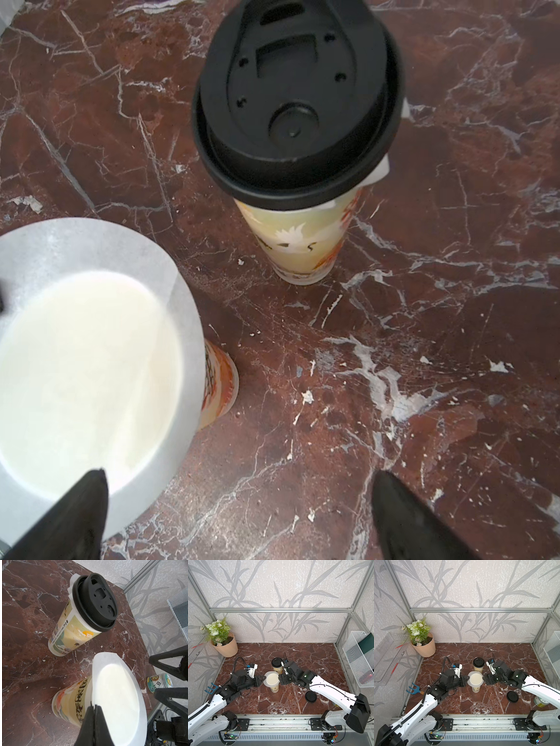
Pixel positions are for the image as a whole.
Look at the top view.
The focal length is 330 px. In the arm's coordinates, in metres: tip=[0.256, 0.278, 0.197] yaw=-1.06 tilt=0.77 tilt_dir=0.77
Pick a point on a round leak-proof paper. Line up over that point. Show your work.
Round leak-proof paper: pixel (78, 371)
Going straight down, the gripper lands at: (291, 429)
Error right in the picture ≈ -0.074 m
Error up in the picture ≈ 0.032 m
Picture right, in the arm's axes = (cos(yaw), sin(yaw)) = (cos(-1.06), sin(-1.06)) = (0.489, -0.872)
Picture up, in the arm's axes = (-sin(yaw), cos(yaw)) = (0.872, 0.489)
Move = error right × picture right + error up × picture up = -0.074 × (0.489, -0.872) + 0.032 × (0.872, 0.489) = (-0.008, 0.080) m
Goal = tip + move = (0.256, 0.278) + (-0.008, 0.080) = (0.248, 0.358) m
Distance to move = √((-0.008)² + 0.080²) = 0.080 m
Lined up before the move (within 0.02 m)? 0.080 ≥ 0.02, so no
